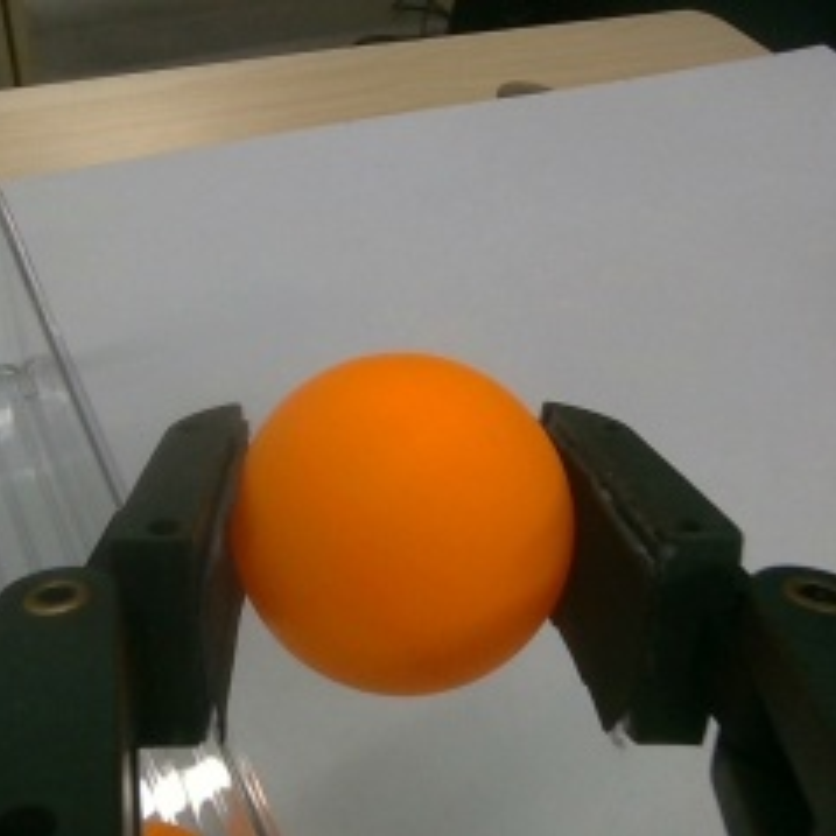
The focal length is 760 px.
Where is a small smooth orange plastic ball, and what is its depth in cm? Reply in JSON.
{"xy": [404, 515], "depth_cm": 6.9}
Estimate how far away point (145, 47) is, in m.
1.599
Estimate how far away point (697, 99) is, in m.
0.454
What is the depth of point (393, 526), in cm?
6.9
